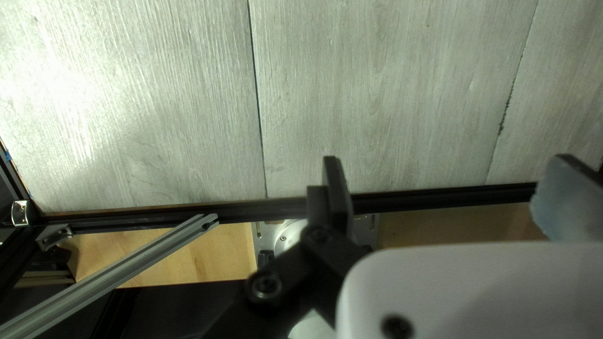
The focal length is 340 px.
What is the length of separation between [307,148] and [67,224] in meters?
0.34

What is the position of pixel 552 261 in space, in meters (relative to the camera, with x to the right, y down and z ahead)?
(0.057, 0.021, 0.079)

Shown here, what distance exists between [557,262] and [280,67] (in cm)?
34.6

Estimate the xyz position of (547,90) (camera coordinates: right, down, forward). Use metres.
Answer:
(0.299, -0.097, 0.419)

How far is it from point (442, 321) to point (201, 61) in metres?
0.37

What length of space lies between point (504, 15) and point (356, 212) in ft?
0.95

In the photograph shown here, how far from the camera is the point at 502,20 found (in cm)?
37.4

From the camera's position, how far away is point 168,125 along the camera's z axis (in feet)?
1.36

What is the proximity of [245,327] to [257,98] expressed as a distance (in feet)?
1.11

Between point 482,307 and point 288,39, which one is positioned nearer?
point 482,307

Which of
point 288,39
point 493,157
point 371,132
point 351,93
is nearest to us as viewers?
point 288,39

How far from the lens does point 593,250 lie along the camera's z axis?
8.3 centimetres

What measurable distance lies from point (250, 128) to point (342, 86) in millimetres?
122

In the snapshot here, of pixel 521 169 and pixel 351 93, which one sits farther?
pixel 521 169

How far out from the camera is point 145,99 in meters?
0.40

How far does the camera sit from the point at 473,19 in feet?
1.22

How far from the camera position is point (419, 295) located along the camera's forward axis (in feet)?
0.24

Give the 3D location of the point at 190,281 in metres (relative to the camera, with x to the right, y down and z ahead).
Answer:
(-0.181, 0.184, 0.561)

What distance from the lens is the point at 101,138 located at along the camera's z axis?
416 mm

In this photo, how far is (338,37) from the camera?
37.3cm

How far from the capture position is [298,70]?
0.39 metres

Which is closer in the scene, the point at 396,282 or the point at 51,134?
the point at 396,282

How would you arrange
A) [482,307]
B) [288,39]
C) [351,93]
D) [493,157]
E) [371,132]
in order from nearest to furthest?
[482,307], [288,39], [351,93], [371,132], [493,157]
